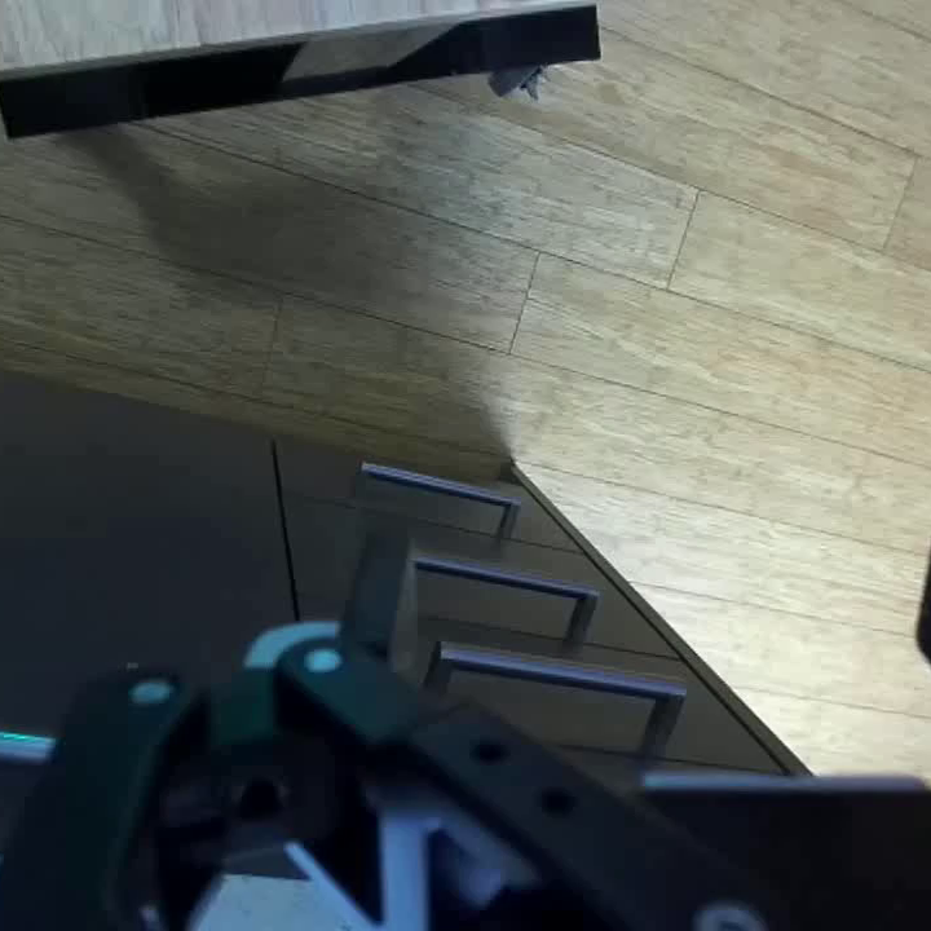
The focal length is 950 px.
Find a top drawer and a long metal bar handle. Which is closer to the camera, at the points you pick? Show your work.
Top drawer: at (321, 473), depth ~ 99.5 cm
Long metal bar handle: at (528, 667), depth ~ 58.3 cm
Compare the depths: 58.3 < 99.5
Closer: long metal bar handle
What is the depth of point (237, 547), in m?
0.716
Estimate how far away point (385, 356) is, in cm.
123.4
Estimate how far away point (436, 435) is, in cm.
128.3
